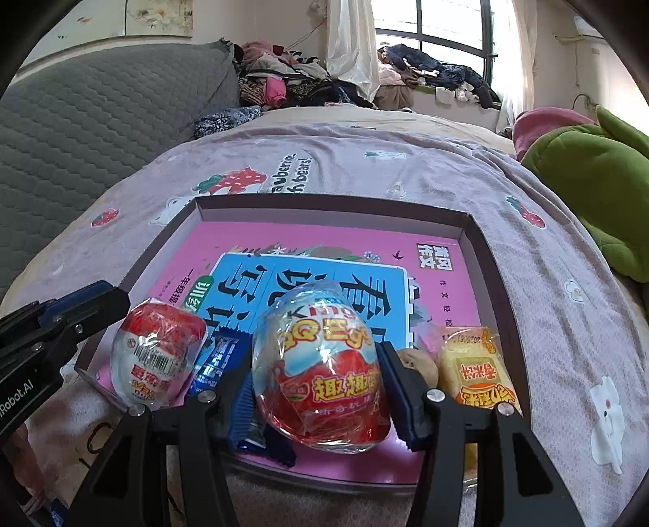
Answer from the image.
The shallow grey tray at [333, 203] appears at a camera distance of 23 cm.
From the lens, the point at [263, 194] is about 24 cm away.
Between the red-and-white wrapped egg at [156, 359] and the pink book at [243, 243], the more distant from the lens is the pink book.
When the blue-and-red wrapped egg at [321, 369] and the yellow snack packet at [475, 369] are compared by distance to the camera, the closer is the blue-and-red wrapped egg.
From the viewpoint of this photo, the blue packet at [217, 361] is 12 cm away.
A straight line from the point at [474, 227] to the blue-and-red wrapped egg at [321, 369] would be 20 cm long.
